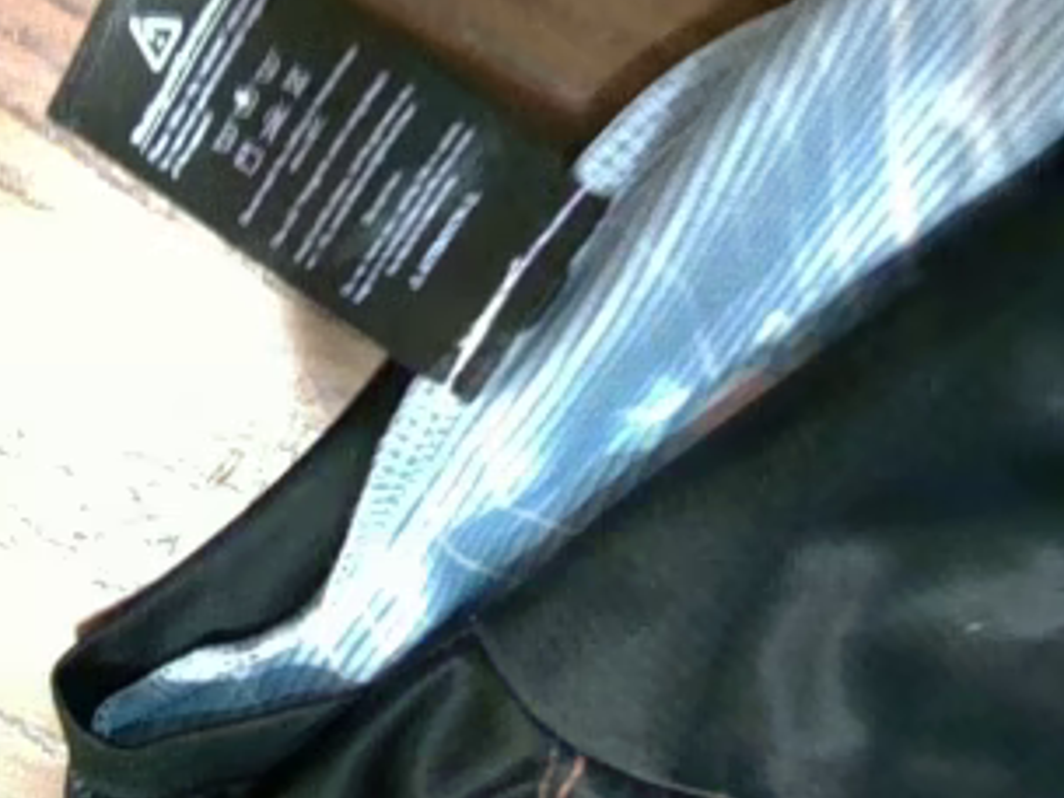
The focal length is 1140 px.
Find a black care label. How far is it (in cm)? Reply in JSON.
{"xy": [246, 89], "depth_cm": 12.9}
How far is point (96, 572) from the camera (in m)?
0.16
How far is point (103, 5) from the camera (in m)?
0.13
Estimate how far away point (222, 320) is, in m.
0.14
